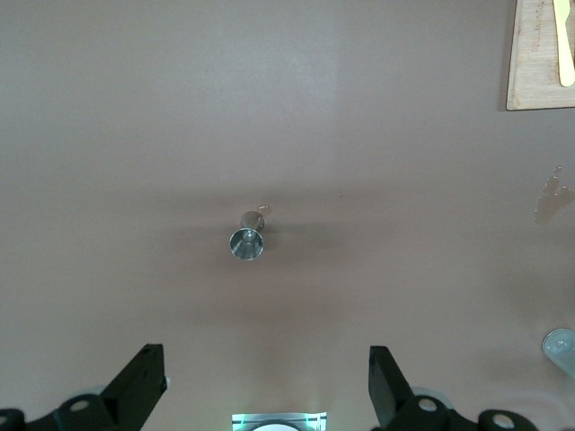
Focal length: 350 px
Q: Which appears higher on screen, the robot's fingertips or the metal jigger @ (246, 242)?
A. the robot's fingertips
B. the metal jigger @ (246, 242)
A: B. the metal jigger @ (246, 242)
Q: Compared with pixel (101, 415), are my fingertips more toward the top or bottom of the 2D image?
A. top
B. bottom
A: A. top
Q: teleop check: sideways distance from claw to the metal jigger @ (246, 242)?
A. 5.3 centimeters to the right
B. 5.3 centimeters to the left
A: B. 5.3 centimeters to the left
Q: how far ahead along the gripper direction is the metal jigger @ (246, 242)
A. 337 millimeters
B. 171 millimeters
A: A. 337 millimeters
